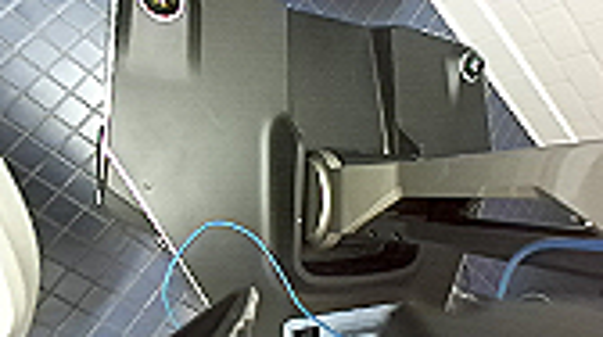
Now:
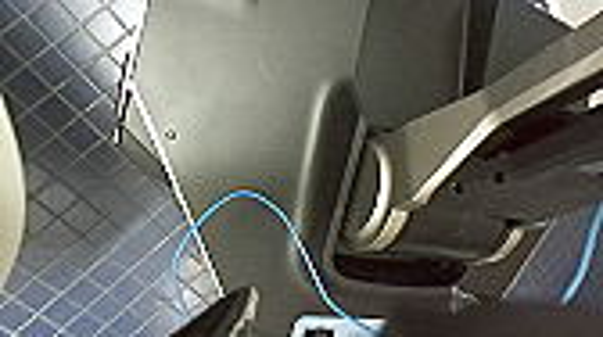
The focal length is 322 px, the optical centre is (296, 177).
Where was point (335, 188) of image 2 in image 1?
[290, 202]
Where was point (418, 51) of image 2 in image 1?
[340, 82]
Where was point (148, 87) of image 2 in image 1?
[123, 151]
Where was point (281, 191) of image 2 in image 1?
[247, 215]
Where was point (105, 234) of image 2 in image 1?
[98, 298]
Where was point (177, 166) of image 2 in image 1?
[157, 211]
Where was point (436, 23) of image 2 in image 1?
[350, 57]
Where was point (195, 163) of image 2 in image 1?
[170, 204]
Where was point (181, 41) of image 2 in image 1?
[143, 110]
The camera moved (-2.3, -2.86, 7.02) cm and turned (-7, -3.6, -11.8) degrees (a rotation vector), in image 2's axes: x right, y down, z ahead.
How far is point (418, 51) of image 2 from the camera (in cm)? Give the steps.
Same point in image 1: (340, 82)
Lens distortion: small
Without the rotation = (340, 82) rotated by (7, 3.6, 11.8) degrees = (387, 50)
Parallax in x = 387 - 418 = -31 px
Pixels from centre = 387 - 296 = 91 px
Depth = (focal length × move right - pixels from centre × move ahead) / parallax = (322 × (-2.3) - 91 × 7.02) / (-31) = (-740.6 - 638.82) / (-31) = -1379.42 / (-31) = 44.5 cm
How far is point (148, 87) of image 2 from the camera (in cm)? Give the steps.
Same point in image 1: (123, 151)
Lens distortion: small
Without the rotation = (123, 151) rotated by (7, 3.6, 11.8) degrees = (157, 80)
Parallax in x = 157 - 148 = 9 px, too small to triangulate
Estimated depth ≈ 29.8 cm
